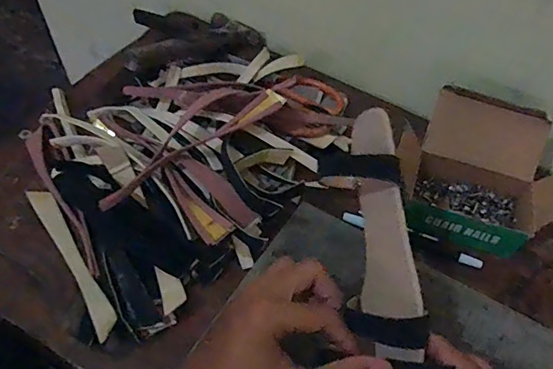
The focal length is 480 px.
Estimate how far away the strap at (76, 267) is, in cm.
43.8
